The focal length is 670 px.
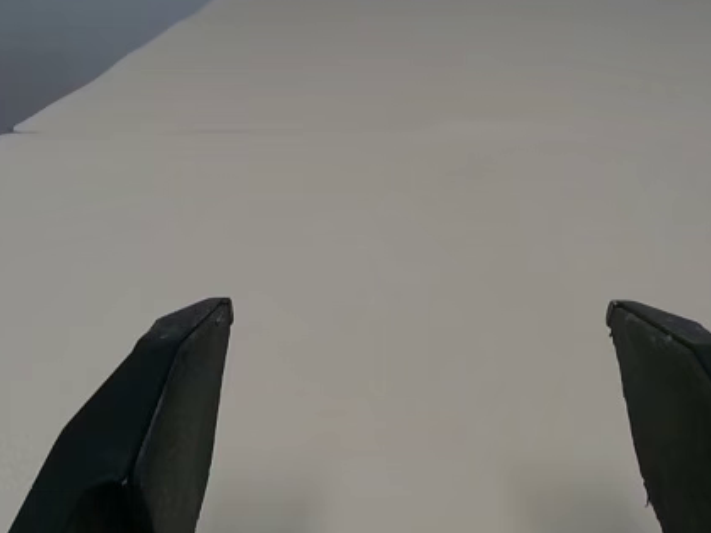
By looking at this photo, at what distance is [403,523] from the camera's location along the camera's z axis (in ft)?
0.537

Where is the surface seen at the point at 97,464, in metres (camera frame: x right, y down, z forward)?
(-0.029, 0.022, 0.075)

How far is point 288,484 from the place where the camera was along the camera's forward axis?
17.4 cm

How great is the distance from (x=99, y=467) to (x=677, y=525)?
0.251 ft

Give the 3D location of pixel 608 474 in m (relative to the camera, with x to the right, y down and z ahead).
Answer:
(0.066, 0.054, 0.175)

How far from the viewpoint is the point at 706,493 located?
0.085 m

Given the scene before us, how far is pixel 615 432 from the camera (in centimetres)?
18.8

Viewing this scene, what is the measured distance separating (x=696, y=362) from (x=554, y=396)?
113 mm

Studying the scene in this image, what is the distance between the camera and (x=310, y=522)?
0.540 ft

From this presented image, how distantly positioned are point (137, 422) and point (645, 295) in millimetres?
213

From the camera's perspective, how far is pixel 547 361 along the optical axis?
215 millimetres

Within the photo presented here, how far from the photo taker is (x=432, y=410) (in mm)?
196

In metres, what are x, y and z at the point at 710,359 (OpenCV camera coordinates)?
(0.048, 0.013, 0.090)

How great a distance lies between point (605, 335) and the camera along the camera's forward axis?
0.742ft

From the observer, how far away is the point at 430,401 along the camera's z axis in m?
0.199
